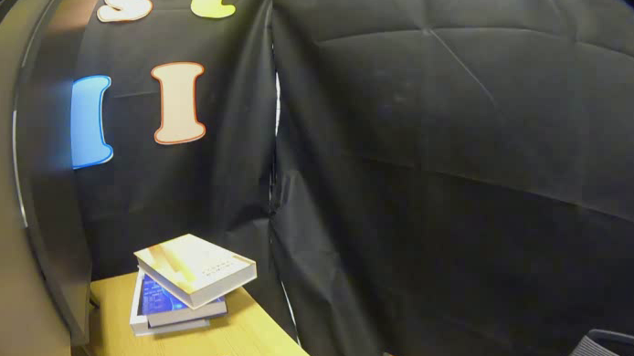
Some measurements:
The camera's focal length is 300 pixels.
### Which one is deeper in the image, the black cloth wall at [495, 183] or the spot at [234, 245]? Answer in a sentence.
Between the spot at [234, 245] and the black cloth wall at [495, 183], the more distant from the lens is the spot at [234, 245].

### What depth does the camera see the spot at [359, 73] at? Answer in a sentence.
From the viewpoint of this photo, the spot at [359, 73] is 0.67 m away.

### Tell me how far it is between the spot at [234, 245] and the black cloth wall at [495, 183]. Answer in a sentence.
Measured in 3D, the distance from the spot at [234, 245] to the black cloth wall at [495, 183] is 0.79 m.

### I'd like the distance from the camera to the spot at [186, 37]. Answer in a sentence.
The spot at [186, 37] is at a depth of 0.78 m.

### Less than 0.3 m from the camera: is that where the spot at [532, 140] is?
No.

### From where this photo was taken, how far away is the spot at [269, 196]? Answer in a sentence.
The spot at [269, 196] is at a depth of 0.96 m.

